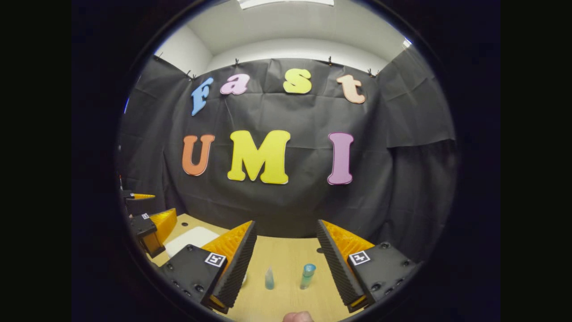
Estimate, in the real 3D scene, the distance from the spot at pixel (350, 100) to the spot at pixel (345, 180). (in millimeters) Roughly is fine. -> Best guess: 628 millimetres.
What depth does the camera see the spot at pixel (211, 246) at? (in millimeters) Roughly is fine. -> Approximately 93 millimetres.
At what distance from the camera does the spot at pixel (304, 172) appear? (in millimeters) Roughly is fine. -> Roughly 835 millimetres.
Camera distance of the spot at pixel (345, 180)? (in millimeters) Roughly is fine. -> I'd estimate 820 millimetres.
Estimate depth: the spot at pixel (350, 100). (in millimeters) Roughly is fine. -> Depth: 824 millimetres.
